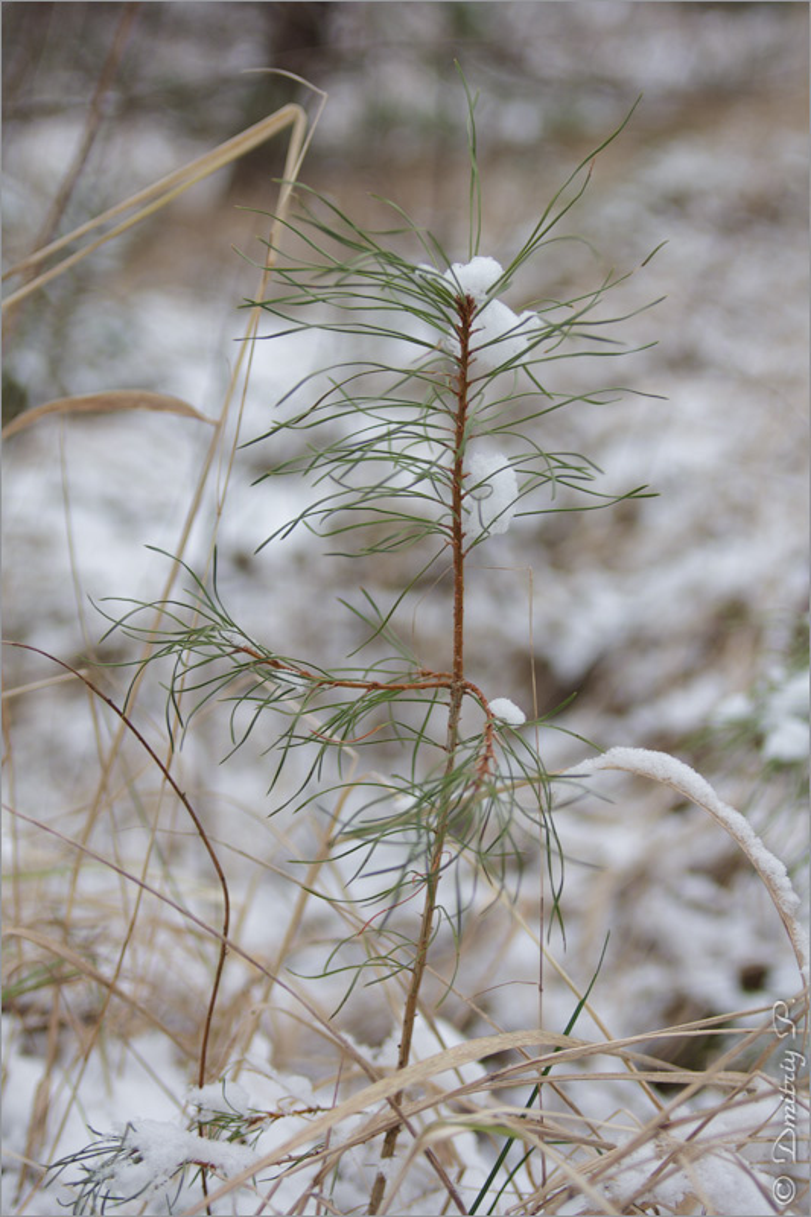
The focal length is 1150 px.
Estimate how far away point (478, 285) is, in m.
0.36
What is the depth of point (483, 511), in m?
0.37
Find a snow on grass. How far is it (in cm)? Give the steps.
Position in the image: (717, 811)
Opposite edges: (616, 747), (808, 948)
Apparent size = sqrt((808 - 616)^2 + (948 - 747)^2) = 278 px
Real size ≈ 9.2 cm
Depth = focal length * real size / apparent size = 1150 * 9.2 / 278 = 38.1 cm
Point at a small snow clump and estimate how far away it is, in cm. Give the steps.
Position in the image: (493, 490)
Opposite edges: (484, 452), (499, 531)
Apparent size = sqrt((499 - 484)^2 + (531 - 452)^2) = 80 px
Real size ≈ 2.6 cm
Depth = focal length * real size / apparent size = 1150 * 2.6 / 80 = 37.4 cm
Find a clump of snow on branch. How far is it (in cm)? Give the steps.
Position in the image: (489, 315)
Opposite edges: (461, 262), (512, 362)
Apparent size = sqrt((512 - 461)^2 + (362 - 262)^2) = 112 px
Real size ≈ 3.6 cm
Depth = focal length * real size / apparent size = 1150 * 3.6 / 112 = 37.0 cm
